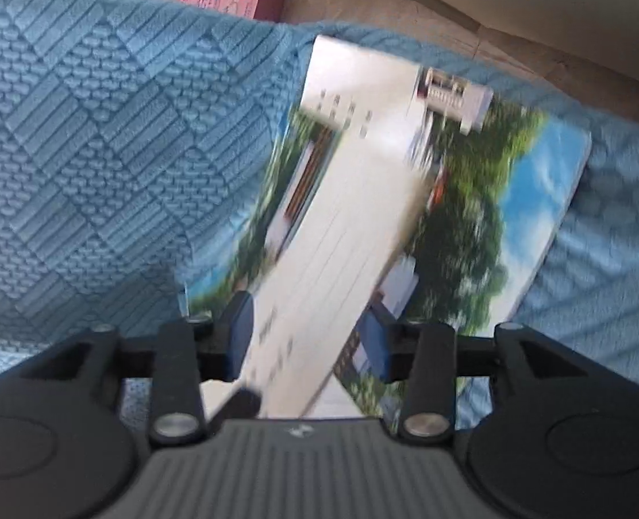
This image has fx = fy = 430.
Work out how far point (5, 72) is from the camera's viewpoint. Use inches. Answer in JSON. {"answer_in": 7.8}
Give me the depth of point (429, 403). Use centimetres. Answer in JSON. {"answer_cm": 6.6}
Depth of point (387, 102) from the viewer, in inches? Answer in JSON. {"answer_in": 7.1}
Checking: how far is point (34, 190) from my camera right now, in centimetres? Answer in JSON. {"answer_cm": 25.5}
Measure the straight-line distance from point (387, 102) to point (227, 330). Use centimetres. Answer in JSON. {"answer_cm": 13.1}
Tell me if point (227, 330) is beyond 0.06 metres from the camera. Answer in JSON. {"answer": true}
